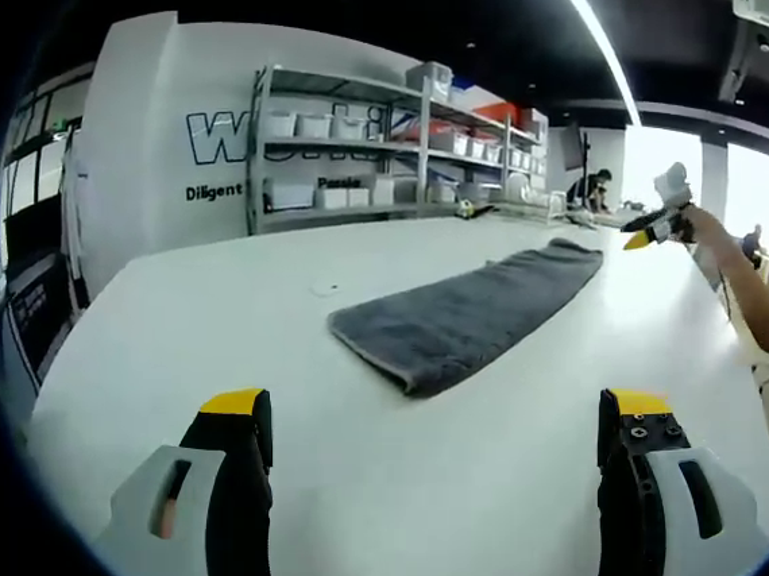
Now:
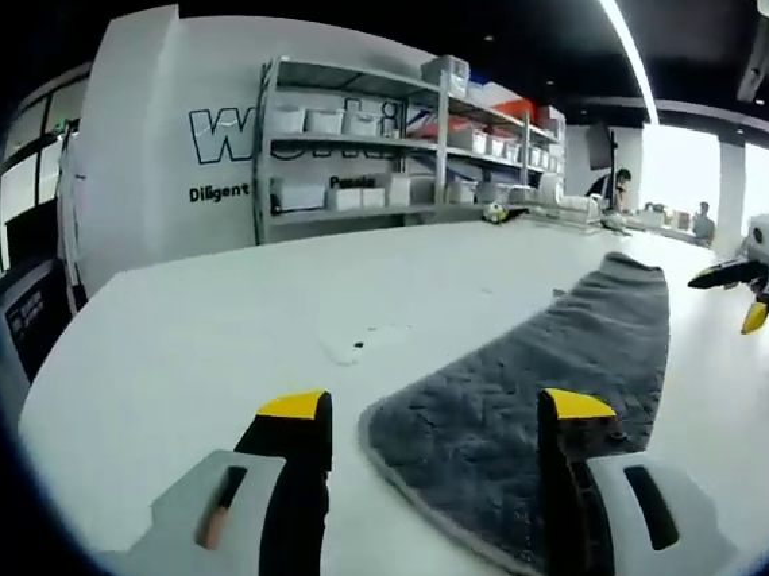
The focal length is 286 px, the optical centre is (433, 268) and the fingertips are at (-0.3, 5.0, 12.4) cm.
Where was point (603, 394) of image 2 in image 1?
[490, 317]
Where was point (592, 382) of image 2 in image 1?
[482, 312]
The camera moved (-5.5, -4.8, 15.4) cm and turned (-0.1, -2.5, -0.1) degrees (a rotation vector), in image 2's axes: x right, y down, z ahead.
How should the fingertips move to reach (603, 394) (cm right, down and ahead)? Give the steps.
Same point in image 1: (490, 317)
Lens distortion: too large to triangulate
Estimated depth ≈ 19.0 cm
Right of the camera ≈ 14.2 cm
Down from the camera ≈ 10.5 cm
From the fingertips = (right, down, depth) - fingertips = (14.2, 10.5, 19.0) - (-0.3, 5.0, 12.4) = (14.5, 5.5, 6.6) cm
Would closing now pinch that exact spot? no
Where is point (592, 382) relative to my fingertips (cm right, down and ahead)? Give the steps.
Same point in image 1: (482, 312)
Lens distortion: too large to triangulate
Estimated depth ≈ 20.7 cm
Right of the camera ≈ 14.0 cm
Down from the camera ≈ 9.9 cm
From the fingertips = (right, down, depth) - fingertips = (14.0, 9.9, 20.7) - (-0.3, 5.0, 12.4) = (14.3, 4.9, 8.3) cm
Would closing now pinch that exact spot? no
